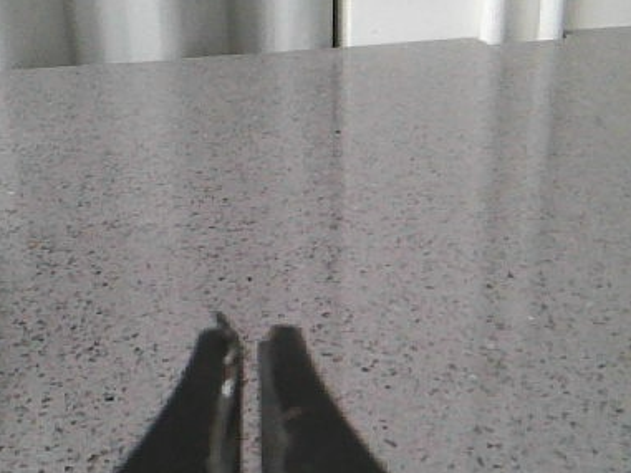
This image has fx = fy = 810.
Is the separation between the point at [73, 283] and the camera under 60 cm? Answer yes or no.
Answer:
yes
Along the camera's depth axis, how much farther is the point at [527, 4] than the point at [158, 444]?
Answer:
60.0 cm
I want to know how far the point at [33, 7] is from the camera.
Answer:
62.7 cm
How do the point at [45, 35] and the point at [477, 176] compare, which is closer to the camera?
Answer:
the point at [477, 176]
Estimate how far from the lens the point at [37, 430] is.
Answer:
25.3 cm
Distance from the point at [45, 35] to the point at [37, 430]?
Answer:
47.1 cm
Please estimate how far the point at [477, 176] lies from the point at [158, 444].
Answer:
36.7 cm
